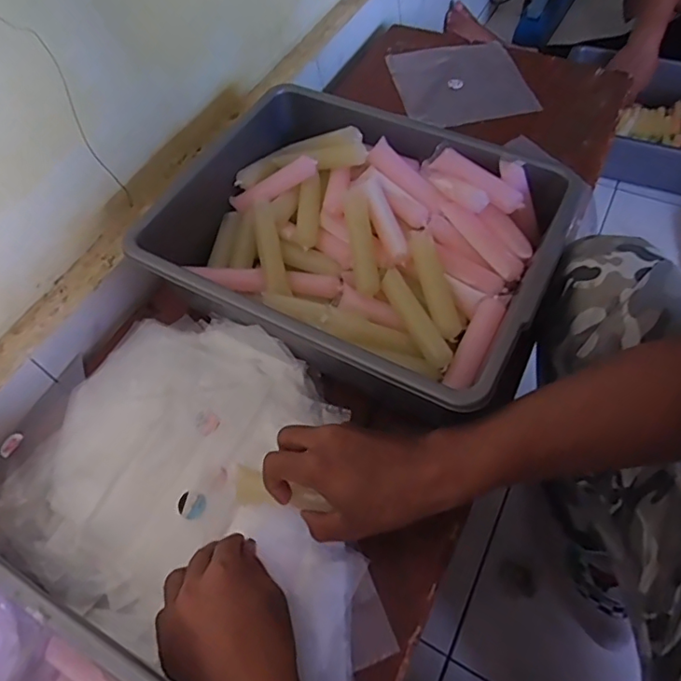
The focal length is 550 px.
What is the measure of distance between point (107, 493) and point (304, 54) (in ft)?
2.259

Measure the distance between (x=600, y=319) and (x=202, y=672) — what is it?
0.406 m

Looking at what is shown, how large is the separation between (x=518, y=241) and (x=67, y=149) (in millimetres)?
483

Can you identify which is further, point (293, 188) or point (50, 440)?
point (293, 188)

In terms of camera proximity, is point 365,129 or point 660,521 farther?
point 365,129

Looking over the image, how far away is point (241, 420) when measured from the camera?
1.813 feet

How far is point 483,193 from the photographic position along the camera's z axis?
0.565 metres

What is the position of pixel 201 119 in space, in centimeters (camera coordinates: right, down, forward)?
(-18.9, -30.1, 71.6)

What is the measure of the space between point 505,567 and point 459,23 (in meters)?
1.095

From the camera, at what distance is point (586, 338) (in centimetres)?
49.4

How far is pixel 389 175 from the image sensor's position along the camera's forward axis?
2.008ft

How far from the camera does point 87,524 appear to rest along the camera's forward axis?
19.98 inches

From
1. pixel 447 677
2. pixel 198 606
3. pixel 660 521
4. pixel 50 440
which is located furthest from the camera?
pixel 447 677

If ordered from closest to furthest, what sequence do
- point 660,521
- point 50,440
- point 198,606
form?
point 198,606 → point 660,521 → point 50,440

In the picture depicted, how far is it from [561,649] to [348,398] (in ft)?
1.383

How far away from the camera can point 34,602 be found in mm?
379

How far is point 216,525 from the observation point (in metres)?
0.509

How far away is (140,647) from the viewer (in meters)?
0.466

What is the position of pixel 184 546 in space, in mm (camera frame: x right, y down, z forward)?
(-136, 177, 498)

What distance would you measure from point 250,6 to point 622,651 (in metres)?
0.935

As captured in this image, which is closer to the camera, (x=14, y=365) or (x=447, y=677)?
(x=14, y=365)

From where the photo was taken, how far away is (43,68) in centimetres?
50.0

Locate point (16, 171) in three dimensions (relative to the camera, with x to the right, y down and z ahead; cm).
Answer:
(-31.8, -16.7, 52.1)
